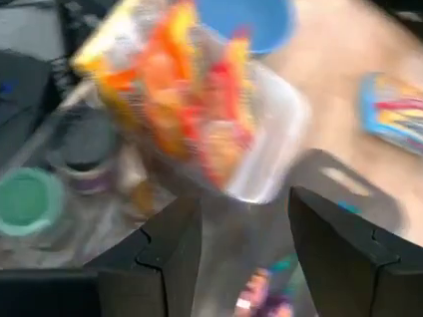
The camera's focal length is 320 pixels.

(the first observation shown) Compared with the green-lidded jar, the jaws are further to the right in the image.
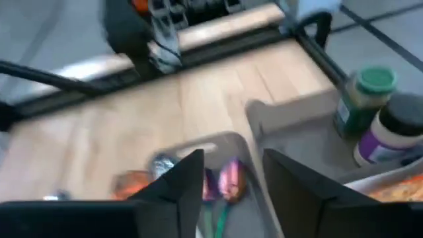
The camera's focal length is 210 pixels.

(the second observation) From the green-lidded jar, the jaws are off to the left as seen in the photo.
